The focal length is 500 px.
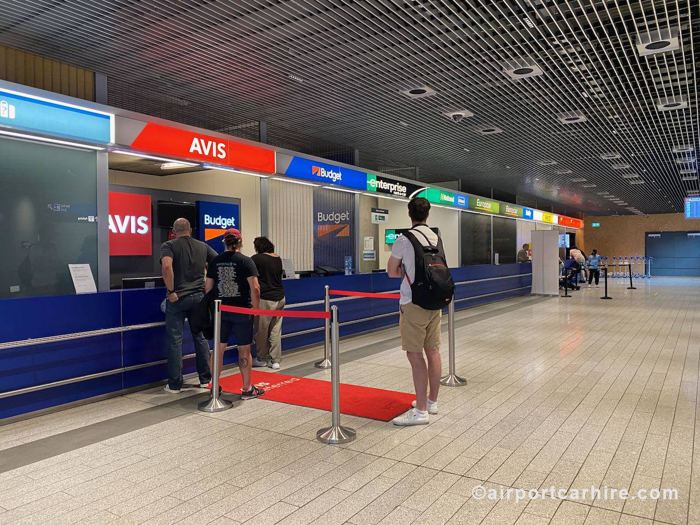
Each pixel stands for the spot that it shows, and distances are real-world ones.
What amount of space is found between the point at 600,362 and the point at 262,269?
406cm

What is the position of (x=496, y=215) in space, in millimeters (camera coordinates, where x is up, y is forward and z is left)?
(1344, 14492, -4204)

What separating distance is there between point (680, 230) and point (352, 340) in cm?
2606

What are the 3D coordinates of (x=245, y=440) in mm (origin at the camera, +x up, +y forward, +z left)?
(-1228, 3479, 722)

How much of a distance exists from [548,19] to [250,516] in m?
4.34

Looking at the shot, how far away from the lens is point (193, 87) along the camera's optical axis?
223 inches

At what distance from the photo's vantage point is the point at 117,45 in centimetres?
443

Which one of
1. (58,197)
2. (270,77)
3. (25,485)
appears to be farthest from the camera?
(270,77)

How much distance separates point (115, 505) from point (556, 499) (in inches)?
89.1

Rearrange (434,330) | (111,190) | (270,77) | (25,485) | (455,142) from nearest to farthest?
(25,485), (434,330), (270,77), (111,190), (455,142)

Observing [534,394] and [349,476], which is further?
[534,394]

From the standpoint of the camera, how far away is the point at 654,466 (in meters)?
3.00

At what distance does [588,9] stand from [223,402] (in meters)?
4.46

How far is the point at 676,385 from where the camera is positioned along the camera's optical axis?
16.0 feet

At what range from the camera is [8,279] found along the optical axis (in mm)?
4277

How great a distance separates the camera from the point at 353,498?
261 cm

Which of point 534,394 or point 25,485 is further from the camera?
point 534,394

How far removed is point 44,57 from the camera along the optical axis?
4.61m

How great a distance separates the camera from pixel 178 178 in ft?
26.2

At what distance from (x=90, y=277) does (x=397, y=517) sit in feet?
11.4

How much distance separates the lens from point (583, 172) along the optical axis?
12289mm

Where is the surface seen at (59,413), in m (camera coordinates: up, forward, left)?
(-1.24, 4.14, 2.39)

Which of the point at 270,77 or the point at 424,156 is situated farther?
the point at 424,156
